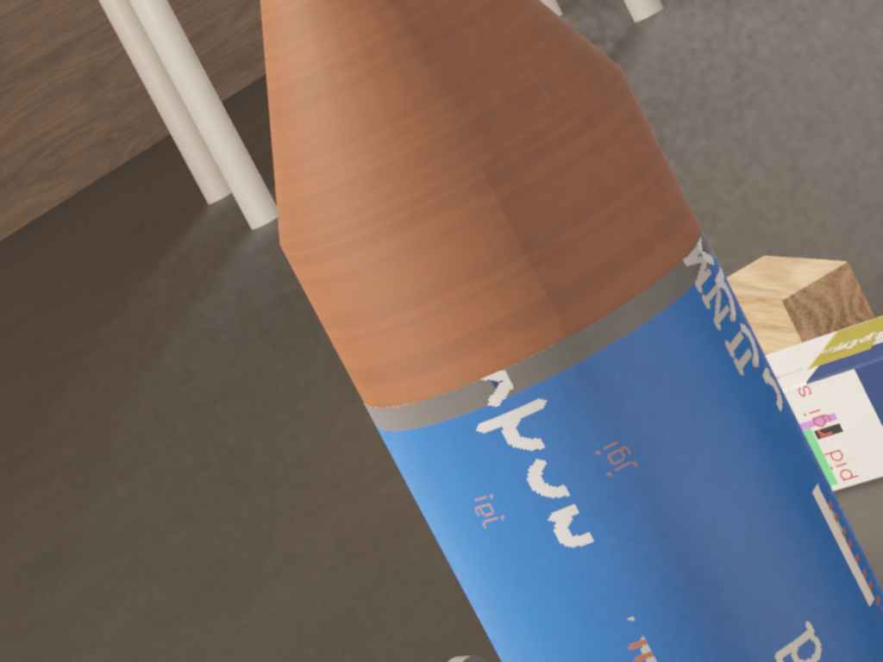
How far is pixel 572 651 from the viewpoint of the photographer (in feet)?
1.644

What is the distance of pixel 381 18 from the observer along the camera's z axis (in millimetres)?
484

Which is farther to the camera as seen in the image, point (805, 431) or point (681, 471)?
point (805, 431)

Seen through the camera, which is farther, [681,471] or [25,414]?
[25,414]

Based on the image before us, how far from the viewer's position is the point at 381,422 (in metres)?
0.510

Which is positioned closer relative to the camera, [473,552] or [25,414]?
[473,552]

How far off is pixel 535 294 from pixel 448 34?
0.168 ft

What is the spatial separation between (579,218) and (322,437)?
802 millimetres

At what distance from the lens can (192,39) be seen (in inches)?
152.03

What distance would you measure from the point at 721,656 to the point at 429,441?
69 millimetres

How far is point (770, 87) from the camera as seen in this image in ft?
5.222

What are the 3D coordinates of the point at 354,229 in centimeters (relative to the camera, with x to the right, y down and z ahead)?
(-1.6, -1.9, 48.4)

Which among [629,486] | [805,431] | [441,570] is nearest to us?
[629,486]

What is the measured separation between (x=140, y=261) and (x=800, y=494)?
75.79 inches

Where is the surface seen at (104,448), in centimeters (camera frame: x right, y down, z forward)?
(-20.2, 7.1, 155.1)

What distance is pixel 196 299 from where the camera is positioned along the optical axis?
1970mm

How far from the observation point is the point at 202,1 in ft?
12.799

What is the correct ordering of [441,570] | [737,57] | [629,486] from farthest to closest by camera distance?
1. [737,57]
2. [441,570]
3. [629,486]

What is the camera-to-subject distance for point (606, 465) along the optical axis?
487 mm

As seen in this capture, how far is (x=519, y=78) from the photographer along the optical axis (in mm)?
483

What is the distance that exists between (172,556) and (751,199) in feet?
1.137

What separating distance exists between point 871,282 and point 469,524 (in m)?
0.564

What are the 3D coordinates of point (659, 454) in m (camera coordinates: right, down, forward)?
(0.041, 0.023, 0.488)
